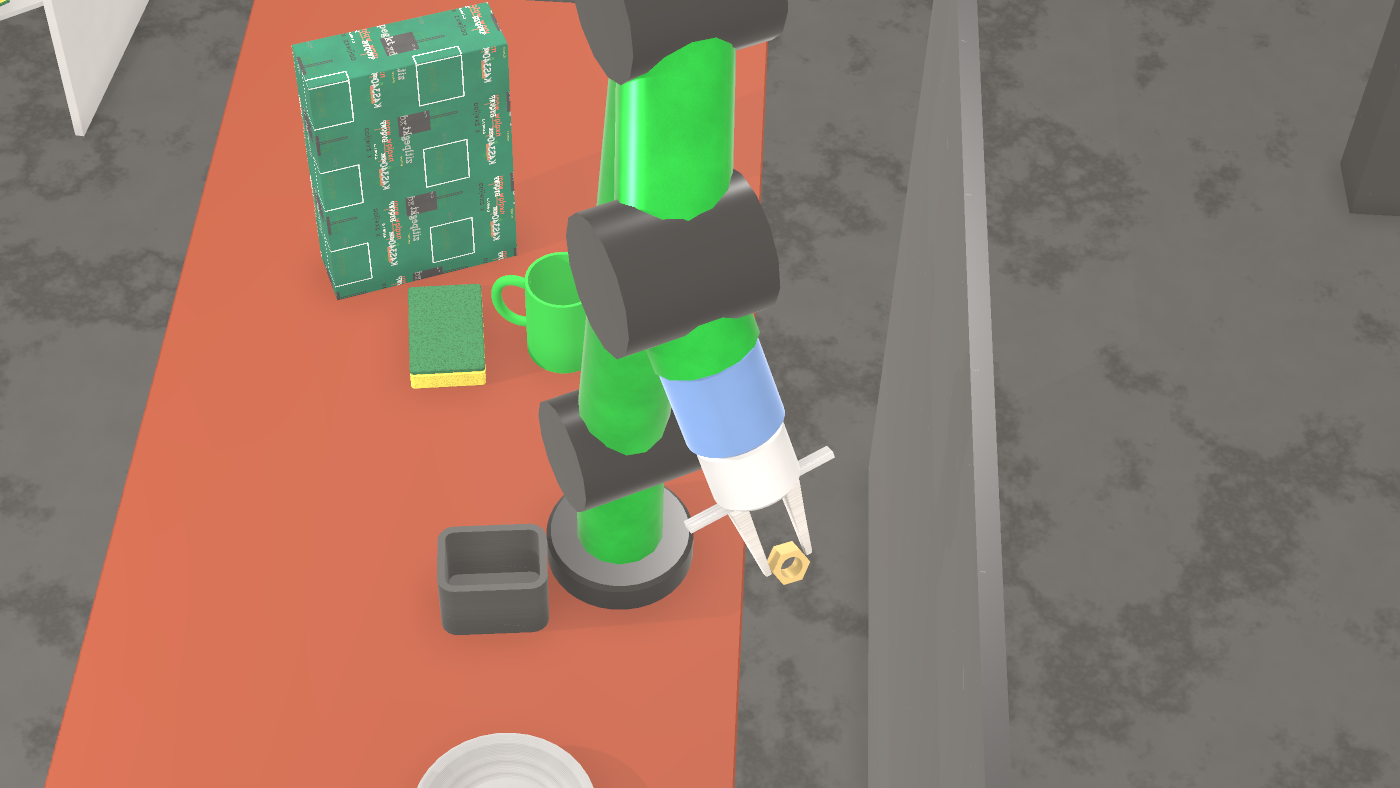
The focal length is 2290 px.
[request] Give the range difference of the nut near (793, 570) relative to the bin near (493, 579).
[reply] around -0.40 m
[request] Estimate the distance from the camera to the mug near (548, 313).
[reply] around 2.17 m
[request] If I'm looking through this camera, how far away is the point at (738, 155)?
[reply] around 2.43 m
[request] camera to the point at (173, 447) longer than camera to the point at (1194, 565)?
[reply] no
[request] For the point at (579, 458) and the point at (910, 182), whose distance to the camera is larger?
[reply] the point at (910, 182)
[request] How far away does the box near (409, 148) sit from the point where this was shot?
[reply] around 2.16 m
